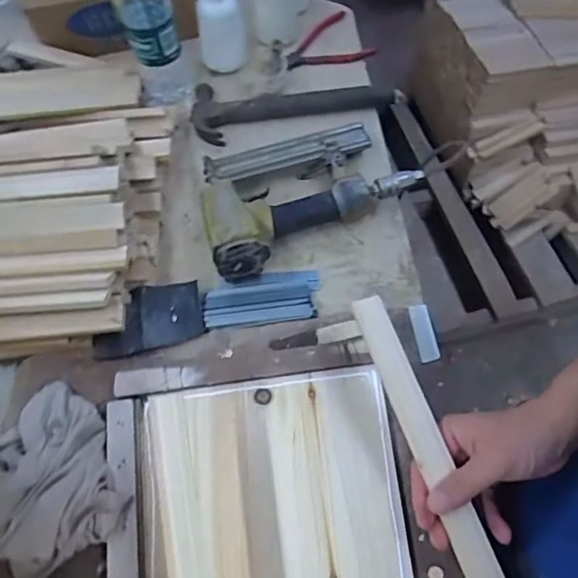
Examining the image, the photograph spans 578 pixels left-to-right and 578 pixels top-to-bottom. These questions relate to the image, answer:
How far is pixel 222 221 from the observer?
545mm

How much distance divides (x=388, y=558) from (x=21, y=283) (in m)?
0.45

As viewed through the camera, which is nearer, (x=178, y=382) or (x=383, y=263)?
(x=178, y=382)

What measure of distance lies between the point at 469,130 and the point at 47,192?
104.8 cm

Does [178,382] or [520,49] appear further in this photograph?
[520,49]

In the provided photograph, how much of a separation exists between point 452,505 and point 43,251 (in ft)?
1.51

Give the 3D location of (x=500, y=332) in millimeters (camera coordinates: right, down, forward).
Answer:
(545, 113, 1284)

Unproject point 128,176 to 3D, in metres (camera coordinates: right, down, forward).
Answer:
(-0.191, -0.134, 0.592)

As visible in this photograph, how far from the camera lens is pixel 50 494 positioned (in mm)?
434

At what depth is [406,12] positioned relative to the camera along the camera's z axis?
1.72 m

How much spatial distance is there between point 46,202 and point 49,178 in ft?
0.09

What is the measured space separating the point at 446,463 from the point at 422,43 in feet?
4.46

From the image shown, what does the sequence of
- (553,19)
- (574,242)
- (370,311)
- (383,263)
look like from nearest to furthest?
(370,311) → (383,263) → (553,19) → (574,242)

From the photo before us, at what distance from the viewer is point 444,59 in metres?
1.25

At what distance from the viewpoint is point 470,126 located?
1224 mm

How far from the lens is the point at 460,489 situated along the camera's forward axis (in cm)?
39.0

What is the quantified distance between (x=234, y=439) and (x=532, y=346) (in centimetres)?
102.7

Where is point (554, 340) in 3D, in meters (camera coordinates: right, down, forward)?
(0.665, 0.130, 1.249)

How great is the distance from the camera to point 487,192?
1.29m

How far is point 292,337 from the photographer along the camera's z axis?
1.737 feet

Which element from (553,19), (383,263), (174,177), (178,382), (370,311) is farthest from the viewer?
(553,19)

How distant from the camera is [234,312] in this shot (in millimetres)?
546

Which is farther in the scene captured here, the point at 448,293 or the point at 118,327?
the point at 448,293
